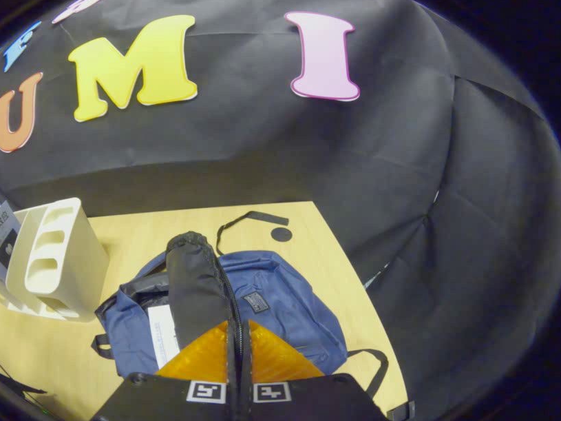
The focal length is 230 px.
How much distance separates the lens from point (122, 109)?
0.419 m

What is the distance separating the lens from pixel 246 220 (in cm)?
64.8

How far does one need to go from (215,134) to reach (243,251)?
12.81 inches

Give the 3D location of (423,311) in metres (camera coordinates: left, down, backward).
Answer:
(-0.558, 0.377, -0.640)

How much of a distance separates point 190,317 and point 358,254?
76.0 centimetres

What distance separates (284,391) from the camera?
0.186ft

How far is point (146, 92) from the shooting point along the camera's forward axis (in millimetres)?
412

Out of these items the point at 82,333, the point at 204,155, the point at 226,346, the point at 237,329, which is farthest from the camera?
the point at 204,155

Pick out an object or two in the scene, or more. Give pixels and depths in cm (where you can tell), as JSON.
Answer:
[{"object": "white bookshelf", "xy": [58, 260], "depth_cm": 23.8}, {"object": "book", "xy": [163, 333], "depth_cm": 28.8}, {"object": "schoolbag", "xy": [275, 305], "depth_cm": 36.1}, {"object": "wooden table", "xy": [34, 353]}]

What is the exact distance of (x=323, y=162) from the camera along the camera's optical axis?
609 mm

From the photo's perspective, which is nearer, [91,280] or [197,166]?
[91,280]

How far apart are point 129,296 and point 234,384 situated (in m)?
0.388

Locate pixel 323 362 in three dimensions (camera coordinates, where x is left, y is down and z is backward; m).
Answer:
(-0.078, 0.247, -0.262)

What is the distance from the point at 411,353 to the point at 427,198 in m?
0.652

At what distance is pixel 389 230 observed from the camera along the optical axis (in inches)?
29.11

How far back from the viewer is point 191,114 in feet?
1.547

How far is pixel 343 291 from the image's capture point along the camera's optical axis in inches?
17.69

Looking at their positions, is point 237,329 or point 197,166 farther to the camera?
point 197,166
